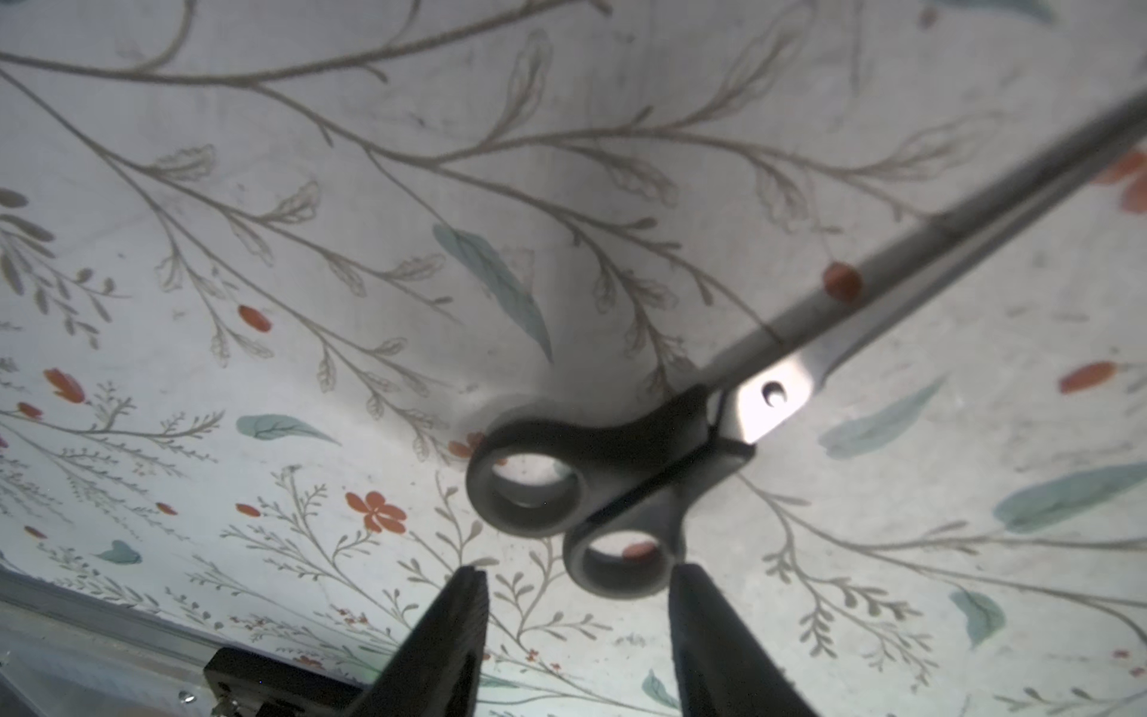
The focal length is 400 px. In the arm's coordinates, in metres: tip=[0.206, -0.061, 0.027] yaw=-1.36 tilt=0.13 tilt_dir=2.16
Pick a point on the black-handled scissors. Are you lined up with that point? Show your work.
Black-handled scissors: pixel (639, 469)
Going straight down, the gripper lands at: (577, 556)
Error right in the picture ~ 0.014 m
Error up in the picture ~ 0.028 m
Picture right, in the arm's axes = (cos(yaw), sin(yaw)) = (cos(-1.36), sin(-1.36)) = (0.209, -0.978)
Picture up, in the arm's axes = (-sin(yaw), cos(yaw)) = (0.978, 0.209)
Move = error right * picture right + error up * picture up = 0.014 * (0.209, -0.978) + 0.028 * (0.978, 0.209) = (0.030, -0.008) m
Goal = tip + move = (0.206, -0.061) + (0.030, -0.008) = (0.236, -0.069) m
Distance to move = sqrt(0.030**2 + (-0.008)**2) = 0.031 m
Lined up (within 0.02 m)? 0.031 >= 0.02, so no
